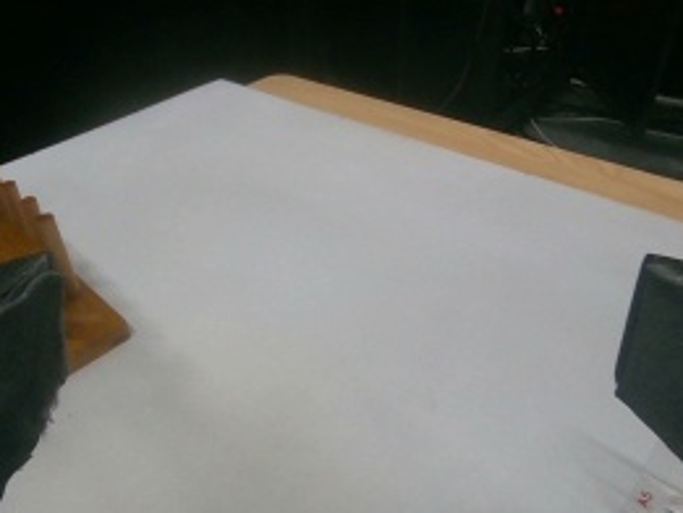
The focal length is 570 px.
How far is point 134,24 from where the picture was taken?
1182 mm

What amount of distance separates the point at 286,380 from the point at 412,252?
0.139 m

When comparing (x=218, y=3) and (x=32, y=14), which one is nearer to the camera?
(x=32, y=14)

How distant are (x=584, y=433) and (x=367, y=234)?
7.62 inches

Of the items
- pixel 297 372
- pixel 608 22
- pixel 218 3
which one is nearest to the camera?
pixel 297 372

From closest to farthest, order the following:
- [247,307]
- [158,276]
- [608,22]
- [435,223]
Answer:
[247,307] → [158,276] → [435,223] → [608,22]

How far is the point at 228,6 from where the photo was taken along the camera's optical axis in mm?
1384

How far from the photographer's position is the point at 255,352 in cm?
32.7

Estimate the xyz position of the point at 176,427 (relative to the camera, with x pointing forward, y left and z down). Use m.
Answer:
(0.284, 0.084, 0.087)

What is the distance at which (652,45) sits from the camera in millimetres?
1562

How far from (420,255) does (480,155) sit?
19.2 cm

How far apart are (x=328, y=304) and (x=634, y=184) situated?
0.303m

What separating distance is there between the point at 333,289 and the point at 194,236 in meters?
0.121

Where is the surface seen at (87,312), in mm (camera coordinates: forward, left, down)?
(332, 154, 34)

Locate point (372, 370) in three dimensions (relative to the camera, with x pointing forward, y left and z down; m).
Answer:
(0.315, -0.016, 0.062)

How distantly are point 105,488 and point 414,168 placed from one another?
0.346 m

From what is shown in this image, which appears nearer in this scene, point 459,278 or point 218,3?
point 459,278

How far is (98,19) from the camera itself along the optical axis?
110.8cm

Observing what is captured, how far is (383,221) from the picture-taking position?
431 mm

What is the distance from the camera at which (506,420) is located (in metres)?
0.289

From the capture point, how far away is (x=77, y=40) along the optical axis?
1085 mm

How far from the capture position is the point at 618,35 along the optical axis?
1768 millimetres
